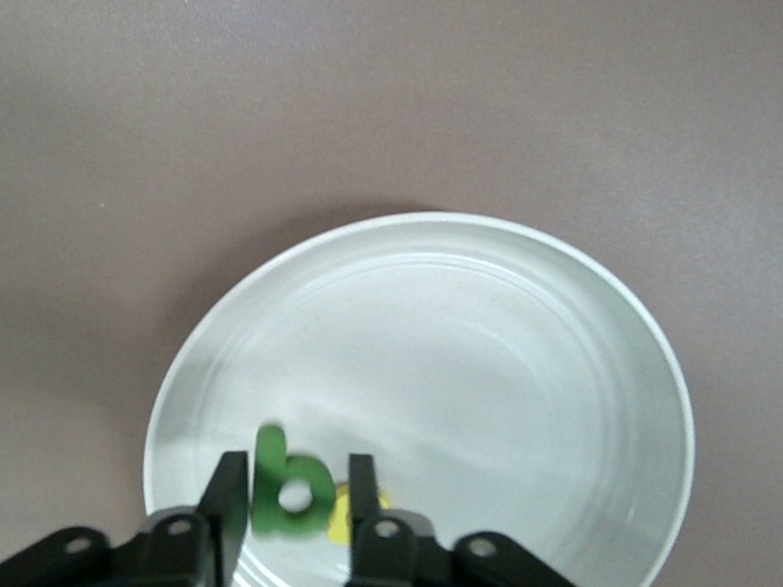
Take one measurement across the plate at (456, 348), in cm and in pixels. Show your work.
True span ≈ 18.3 cm
Edge pixels: (189, 336), (693, 446)
Span in pixels = √((693 - 189)² + (446 - 336)²) = 516 px
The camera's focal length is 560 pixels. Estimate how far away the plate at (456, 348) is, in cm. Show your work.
Distance = focal length × true span / span in pixels = 560 × 18.3 / 516 = 19.9 cm
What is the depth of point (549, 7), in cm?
19.0
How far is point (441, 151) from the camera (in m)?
0.20
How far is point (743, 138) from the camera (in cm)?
20.2
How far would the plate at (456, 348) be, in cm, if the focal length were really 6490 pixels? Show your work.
Distance = focal length × true span / span in pixels = 6490 × 18.3 / 516 = 230.2 cm
